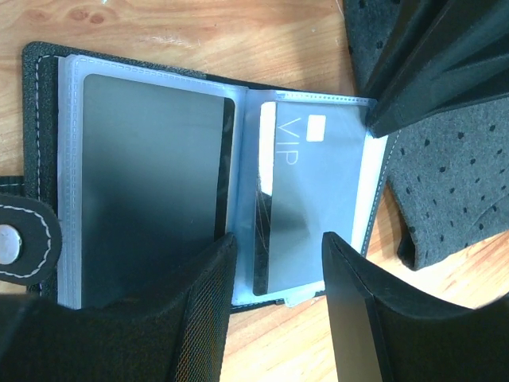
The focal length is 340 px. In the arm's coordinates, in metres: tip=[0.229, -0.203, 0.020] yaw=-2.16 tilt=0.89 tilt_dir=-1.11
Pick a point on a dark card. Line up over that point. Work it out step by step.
Dark card: pixel (149, 183)
Going straight down, the gripper lands at: (277, 237)
Error right in the image ≈ -0.051 m
Error up in the image ≈ 0.025 m
Image right, in the arm's axes = (cos(yaw), sin(yaw)) = (cos(-2.16), sin(-2.16)) = (-0.556, -0.831)
Image up, in the arm's axes = (-sin(yaw), cos(yaw)) = (0.831, -0.556)
Move = error right × image right + error up × image up = -0.051 × (-0.556, -0.831) + 0.025 × (0.831, -0.556) = (0.049, 0.028) m
New position = tip + move = (0.229, -0.203) + (0.049, 0.028) = (0.278, -0.175) m
Length of the move = √(0.049² + 0.028²) = 0.056 m
Lined up to begin with (within 0.02 m)? 0.056 ≥ 0.02, so no
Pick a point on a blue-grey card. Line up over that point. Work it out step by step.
Blue-grey card: pixel (308, 199)
Going straight down, the gripper lands at: (277, 237)
Error right in the image ≈ 0.015 m
Error up in the image ≈ 0.016 m
Image right, in the arm's axes = (cos(yaw), sin(yaw)) = (cos(-2.16), sin(-2.16)) = (-0.556, -0.831)
Image up, in the arm's axes = (-sin(yaw), cos(yaw)) = (0.831, -0.556)
Move = error right × image right + error up × image up = 0.015 × (-0.556, -0.831) + 0.016 × (0.831, -0.556) = (0.005, -0.021) m
New position = tip + move = (0.229, -0.203) + (0.005, -0.021) = (0.234, -0.224) m
Length of the move = √(0.005² + (-0.021)²) = 0.022 m
Lined up to begin with (within 0.02 m)? 0.022 ≥ 0.02, so no
